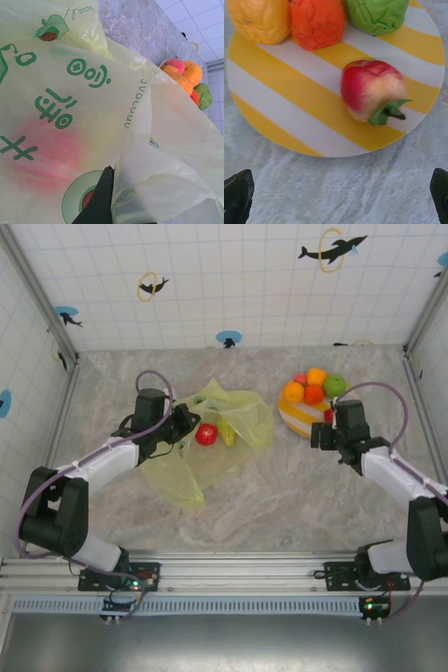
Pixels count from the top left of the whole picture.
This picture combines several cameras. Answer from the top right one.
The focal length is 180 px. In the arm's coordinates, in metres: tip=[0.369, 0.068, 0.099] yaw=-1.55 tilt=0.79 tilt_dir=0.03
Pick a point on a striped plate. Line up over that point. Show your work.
Striped plate: at (281, 116)
Spot straight below the gripper: (342, 178)
Error right in the picture ≈ -0.065 m
Error up in the picture ≈ 0.061 m
Picture right, in the arm's axes = (cos(yaw), sin(yaw)) = (cos(-1.55), sin(-1.55)) = (0.021, -1.000)
Picture up, in the arm's axes = (-sin(yaw), cos(yaw)) = (1.000, 0.021)
Move = error right × picture right + error up × picture up = -0.065 × (0.021, -1.000) + 0.061 × (1.000, 0.021) = (0.060, 0.066) m
Target = tip + move = (0.369, 0.068) + (0.060, 0.066) = (0.429, 0.134) m
Length of the move = √(0.060² + 0.066²) = 0.089 m
Lined up before moving (within 0.02 m)? 0.089 ≥ 0.02, so no
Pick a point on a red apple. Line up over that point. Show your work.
Red apple: at (373, 91)
Spot straight below the gripper: (342, 178)
Error right in the picture ≈ 0.026 m
Error up in the picture ≈ 0.068 m
Picture right, in the arm's axes = (cos(yaw), sin(yaw)) = (cos(-1.55), sin(-1.55)) = (0.021, -1.000)
Picture up, in the arm's axes = (-sin(yaw), cos(yaw)) = (1.000, 0.021)
Move = error right × picture right + error up × picture up = 0.026 × (0.021, -1.000) + 0.068 × (1.000, 0.021) = (0.069, -0.025) m
Target = tip + move = (0.369, 0.068) + (0.069, -0.025) = (0.438, 0.043) m
Length of the move = √(0.069² + (-0.025)²) = 0.073 m
Lined up before moving (within 0.02 m)? 0.073 ≥ 0.02, so no
